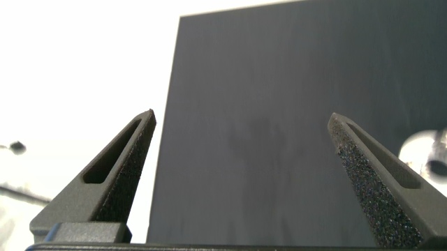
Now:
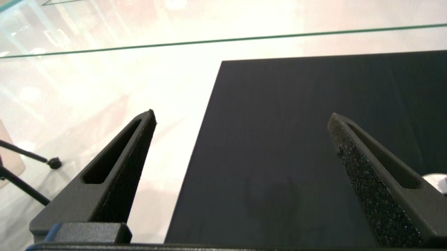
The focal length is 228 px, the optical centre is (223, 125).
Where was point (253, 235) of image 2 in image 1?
[238, 225]
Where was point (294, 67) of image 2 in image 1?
[267, 18]
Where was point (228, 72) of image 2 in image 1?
[190, 31]
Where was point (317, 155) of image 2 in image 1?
[299, 127]
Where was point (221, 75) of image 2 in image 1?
[181, 36]
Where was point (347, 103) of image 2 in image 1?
[329, 59]
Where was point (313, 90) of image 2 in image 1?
[290, 46]
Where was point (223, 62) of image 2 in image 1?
[181, 18]
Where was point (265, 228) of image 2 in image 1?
[249, 216]
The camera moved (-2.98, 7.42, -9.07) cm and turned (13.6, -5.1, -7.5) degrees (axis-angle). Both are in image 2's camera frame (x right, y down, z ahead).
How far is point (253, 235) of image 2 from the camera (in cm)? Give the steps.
Same point in image 1: (238, 225)
Lens distortion: small
With the camera's turn undone = (238, 225) rotated by (-13.6, 5.1, 7.5) degrees = (243, 302)
Disparity in y = 302 - 235 = 67 px
Pixels from centre = 302 - 125 = 177 px
Depth = (focal length * move down - pixels from centre * move ahead) / disparity = (228 * 7.42 - 177 * (-9.07)) / 67 = (1691.76 - (-1605.39)) / 67 = 3297.15 / 67 = 49.2 cm
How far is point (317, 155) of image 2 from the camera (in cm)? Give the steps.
Same point in image 1: (299, 127)
Lens distortion: small
With the camera's turn undone = (299, 127) rotated by (-13.6, 5.1, 7.5) degrees = (321, 195)
Disparity in y = 195 - 155 = 40 px
Pixels from centre = 195 - 125 = 70 px
Depth = (focal length * move down - pixels from centre * move ahead) / disparity = (228 * 7.42 - 70 * (-9.07)) / 40 = (1691.76 - (-634.9)) / 40 = 2326.66 / 40 = 58.2 cm
